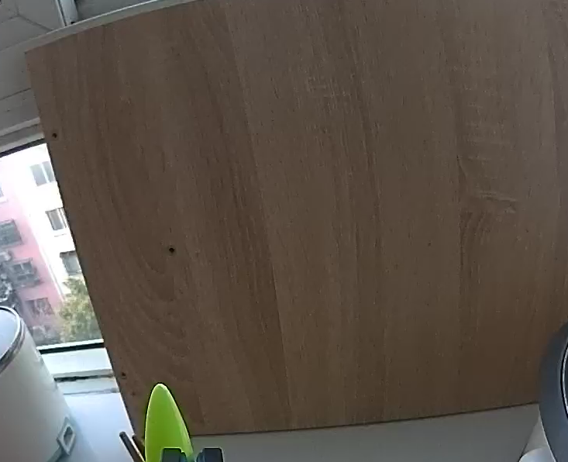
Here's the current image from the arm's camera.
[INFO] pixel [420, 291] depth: 41 centimetres
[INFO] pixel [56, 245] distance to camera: 53 centimetres
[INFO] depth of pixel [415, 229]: 40 centimetres
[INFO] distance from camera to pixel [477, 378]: 44 centimetres
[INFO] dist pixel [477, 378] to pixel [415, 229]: 17 centimetres
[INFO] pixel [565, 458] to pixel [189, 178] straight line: 34 centimetres
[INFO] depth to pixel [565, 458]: 23 centimetres
